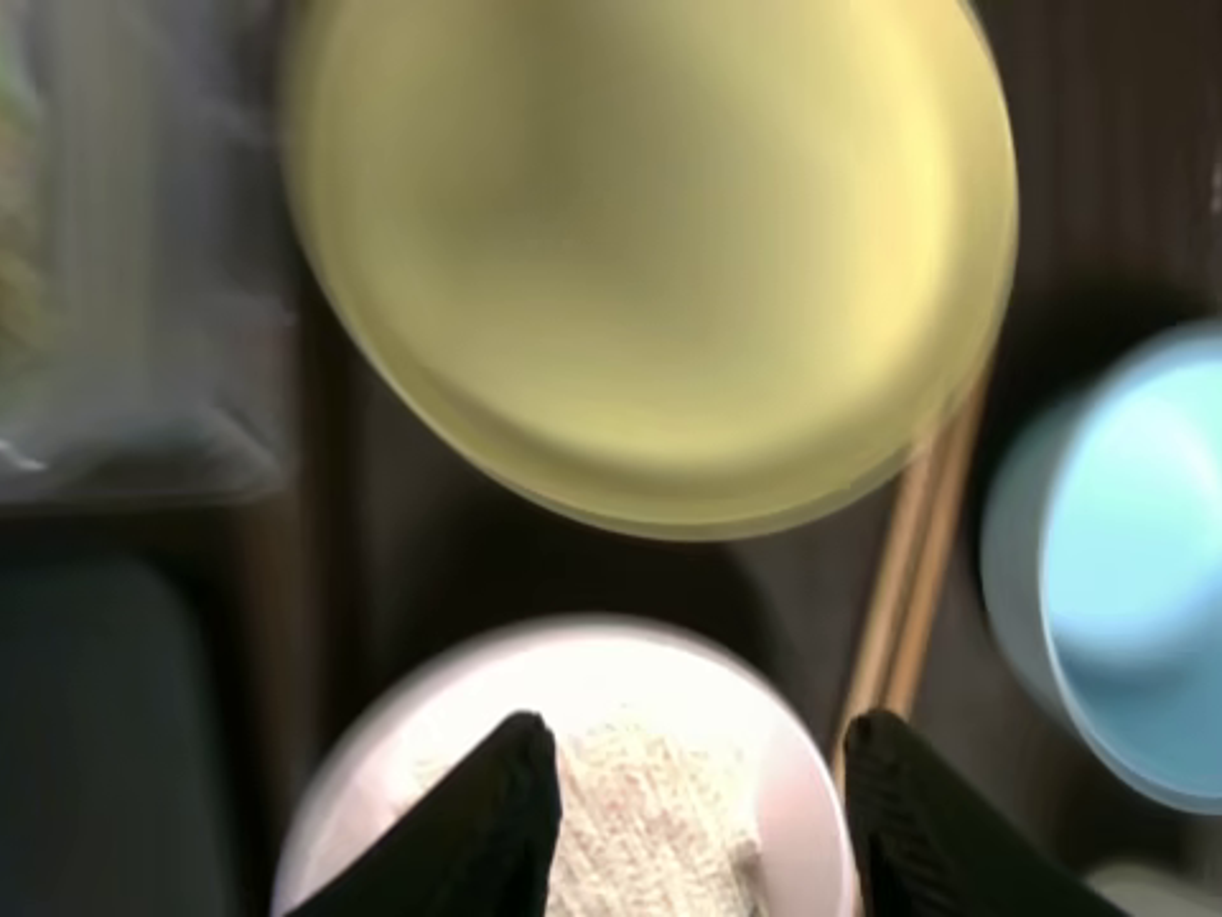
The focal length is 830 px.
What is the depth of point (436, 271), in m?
0.214
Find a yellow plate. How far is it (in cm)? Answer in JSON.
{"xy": [655, 202], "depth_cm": 22.8}
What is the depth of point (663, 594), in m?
0.227
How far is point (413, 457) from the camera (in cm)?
21.2
